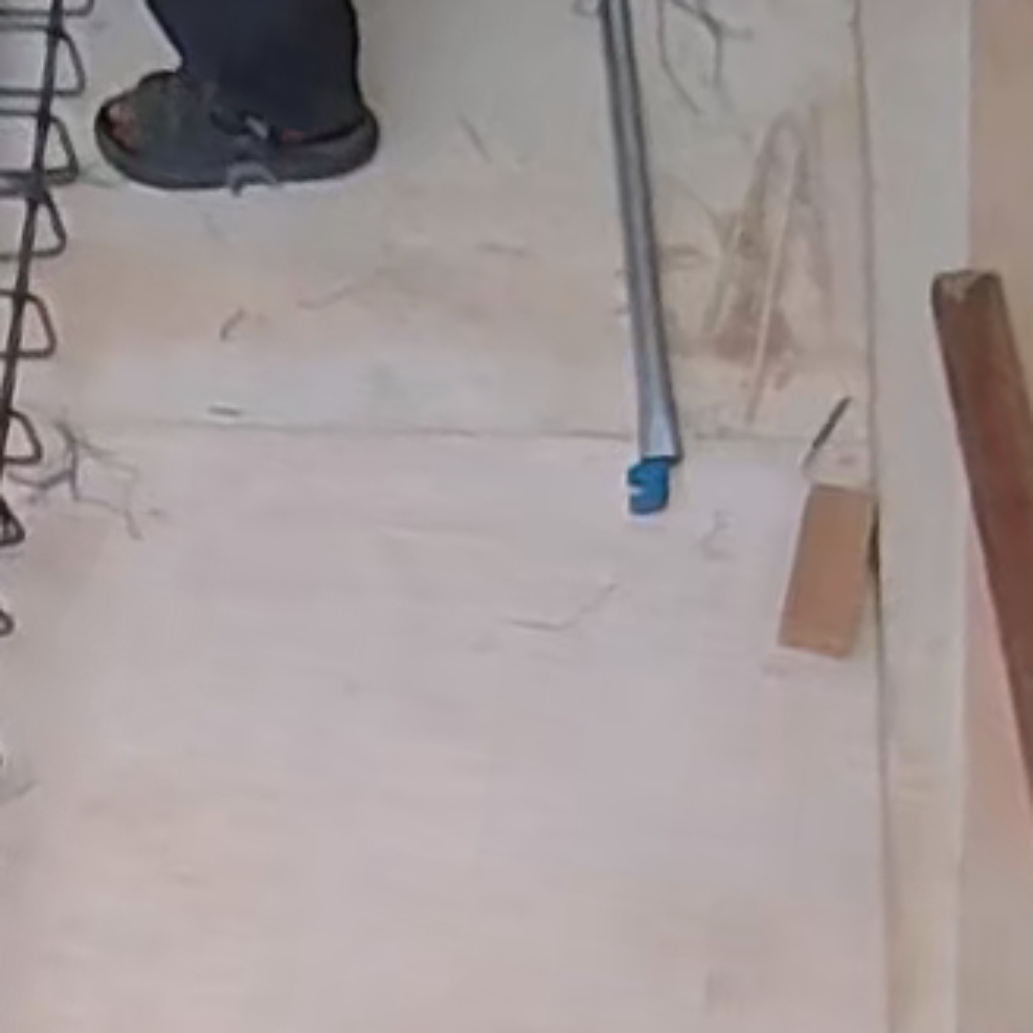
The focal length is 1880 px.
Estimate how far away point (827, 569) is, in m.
1.62
